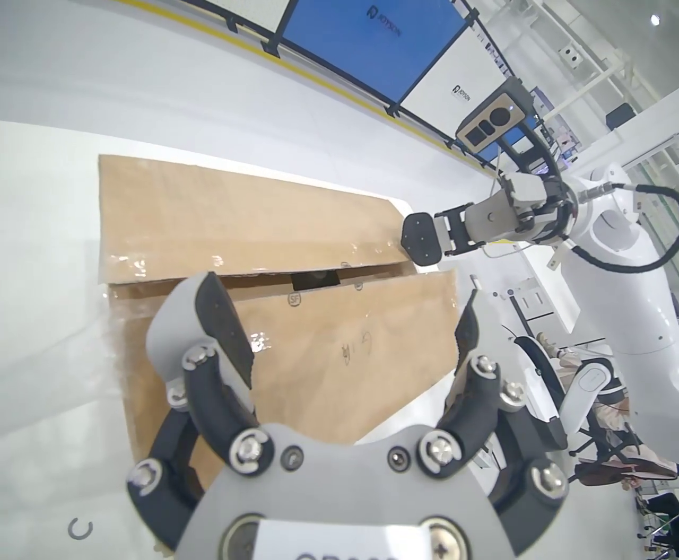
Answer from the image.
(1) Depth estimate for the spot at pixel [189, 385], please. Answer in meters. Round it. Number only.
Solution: 0.07
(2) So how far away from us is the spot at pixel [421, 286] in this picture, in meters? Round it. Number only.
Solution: 0.29
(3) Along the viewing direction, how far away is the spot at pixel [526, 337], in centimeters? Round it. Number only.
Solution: 182
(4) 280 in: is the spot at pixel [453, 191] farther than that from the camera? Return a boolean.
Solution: false
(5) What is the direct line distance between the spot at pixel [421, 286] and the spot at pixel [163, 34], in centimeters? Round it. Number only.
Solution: 209
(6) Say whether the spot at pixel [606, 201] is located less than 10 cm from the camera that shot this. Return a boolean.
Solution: false
